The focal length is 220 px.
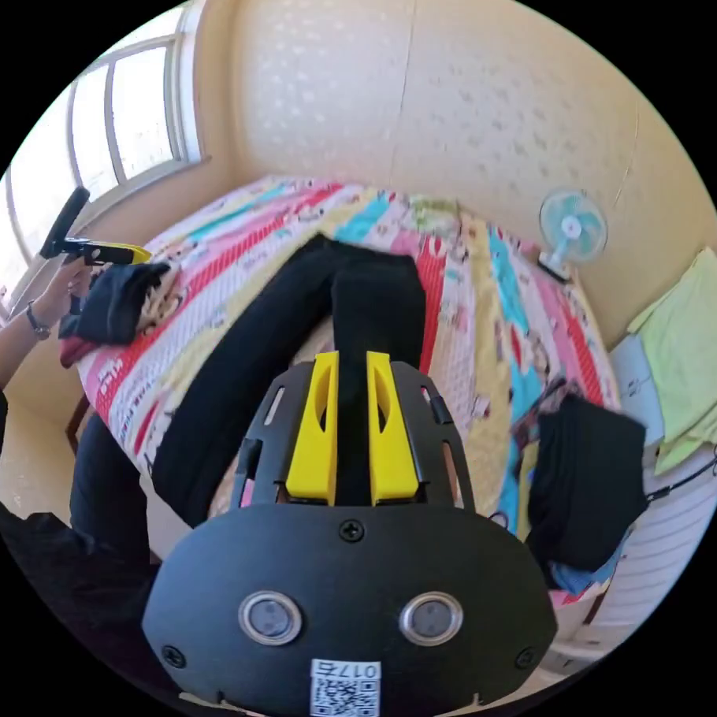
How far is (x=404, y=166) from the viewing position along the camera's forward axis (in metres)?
0.987

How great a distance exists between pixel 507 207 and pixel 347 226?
0.934 meters

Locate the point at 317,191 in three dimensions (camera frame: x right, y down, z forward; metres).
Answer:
(-0.222, -0.958, 1.054)

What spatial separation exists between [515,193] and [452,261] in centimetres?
75.6

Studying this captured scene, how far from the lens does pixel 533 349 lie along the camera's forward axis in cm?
52.6

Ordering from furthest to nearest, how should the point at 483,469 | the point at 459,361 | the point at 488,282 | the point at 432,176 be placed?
the point at 432,176
the point at 488,282
the point at 459,361
the point at 483,469

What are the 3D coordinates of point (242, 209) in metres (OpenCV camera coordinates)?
(-0.580, -0.761, 0.887)

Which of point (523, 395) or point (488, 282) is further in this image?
point (488, 282)

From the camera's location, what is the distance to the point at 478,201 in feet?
3.197

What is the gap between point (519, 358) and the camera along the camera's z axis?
0.504 metres

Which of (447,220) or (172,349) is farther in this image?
(447,220)

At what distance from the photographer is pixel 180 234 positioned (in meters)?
0.734

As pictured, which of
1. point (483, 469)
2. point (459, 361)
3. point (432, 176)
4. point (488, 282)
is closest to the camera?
point (483, 469)

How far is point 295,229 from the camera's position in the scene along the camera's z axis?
770 millimetres

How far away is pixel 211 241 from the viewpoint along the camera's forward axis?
703mm

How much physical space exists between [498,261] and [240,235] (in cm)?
105.9

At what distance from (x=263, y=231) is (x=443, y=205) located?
2.875 ft

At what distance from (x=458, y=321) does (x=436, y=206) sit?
30.42 inches

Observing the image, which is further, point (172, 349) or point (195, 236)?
point (195, 236)

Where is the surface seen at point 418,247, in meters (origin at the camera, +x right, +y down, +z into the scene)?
(0.228, -0.412, 0.761)

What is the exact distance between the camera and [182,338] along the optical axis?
1.466 ft

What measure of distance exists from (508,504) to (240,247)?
3.407ft

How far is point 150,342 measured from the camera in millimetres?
428
